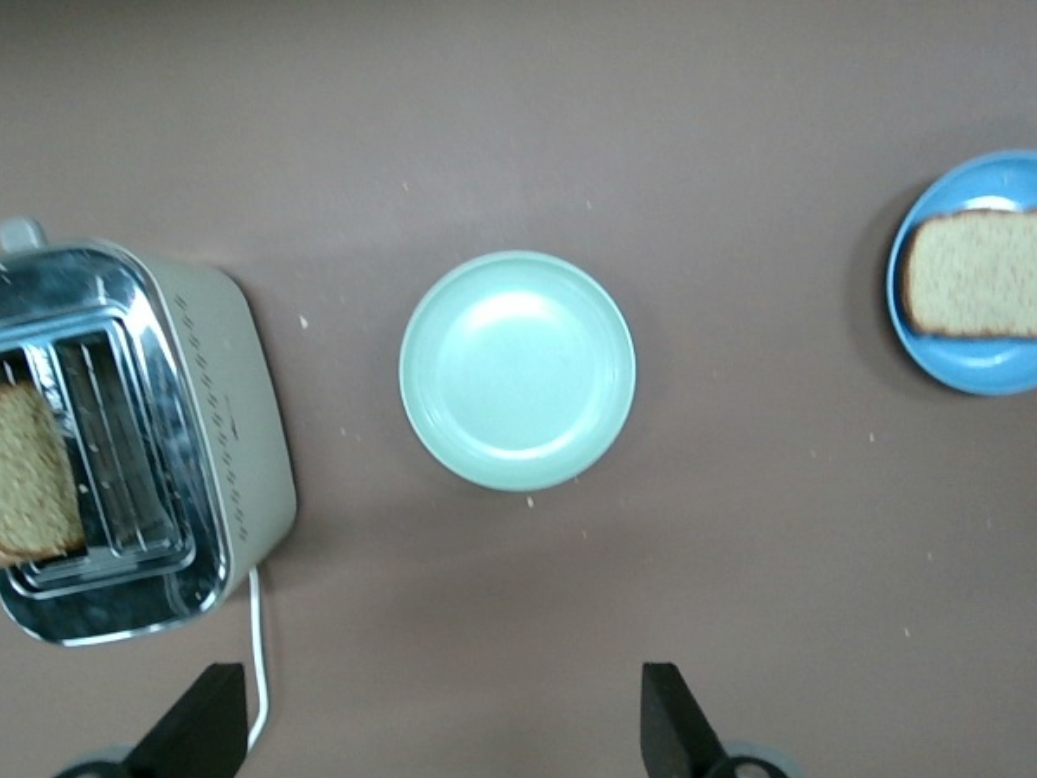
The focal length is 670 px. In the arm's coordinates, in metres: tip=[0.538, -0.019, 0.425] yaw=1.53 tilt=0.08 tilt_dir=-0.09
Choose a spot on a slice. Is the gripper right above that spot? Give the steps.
Slice: pixel (4, 477)
Where the gripper would land: (479, 411)
Error right in the picture ≈ -0.274 m
Error up in the picture ≈ -0.002 m
Picture right, in the arm's axes = (cos(yaw), sin(yaw)) = (cos(1.53), sin(1.53)) = (0.041, 0.999)
Picture up, in the arm's axes = (-sin(yaw), cos(yaw)) = (-0.999, 0.041)
Move = error right × picture right + error up × picture up = -0.274 × (0.041, 0.999) + (-0.002) × (-0.999, 0.041) = (-0.009, -0.274) m
Target = tip + move = (0.538, -0.019) + (-0.009, -0.274) = (0.529, -0.293) m
Distance to move = √((-0.009)² + (-0.274)²) = 0.274 m
Lined up (within 0.02 m)? 0.274 ≥ 0.02, so no
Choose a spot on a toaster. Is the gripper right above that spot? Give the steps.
Toaster: pixel (142, 354)
Where the gripper would land: (479, 411)
Error right in the picture ≈ -0.198 m
Error up in the picture ≈ 0.066 m
Picture right, in the arm's axes = (cos(yaw), sin(yaw)) = (cos(1.53), sin(1.53)) = (0.041, 0.999)
Picture up, in the arm's axes = (-sin(yaw), cos(yaw)) = (-0.999, 0.041)
Move = error right × picture right + error up × picture up = -0.198 × (0.041, 0.999) + 0.066 × (-0.999, 0.041) = (-0.074, -0.195) m
Target = tip + move = (0.538, -0.019) + (-0.074, -0.195) = (0.464, -0.214) m
Distance to move = √((-0.074)² + (-0.195)²) = 0.209 m
Lined up (within 0.02 m)? 0.209 ≥ 0.02, so no
